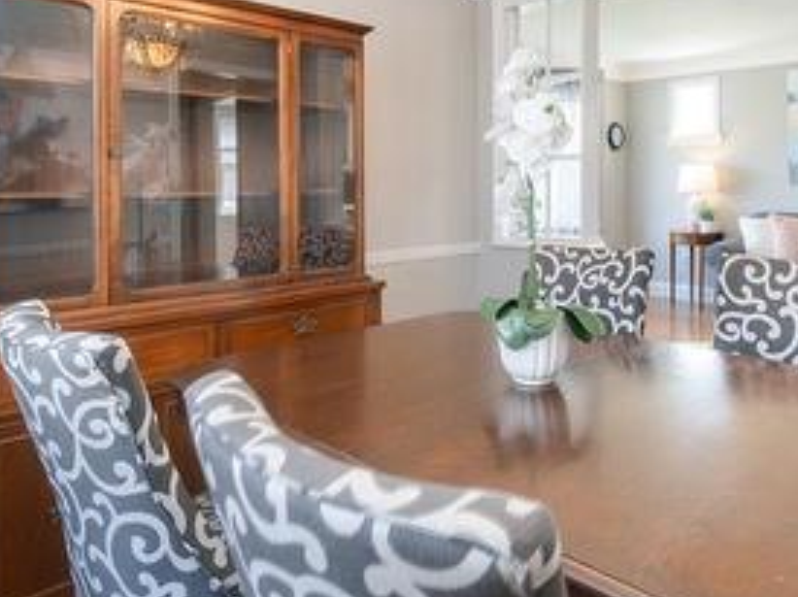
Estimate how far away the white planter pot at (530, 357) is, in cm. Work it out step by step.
Opposite edges: (496, 349), (570, 349)
True span ≈ 15.9 cm
Span in pixels = 570 − 496 = 74 px
Focal length ≈ 700 px
Depth = focal length × true span / span in pixels = 700 × 15.9 / 74 = 150.4 cm
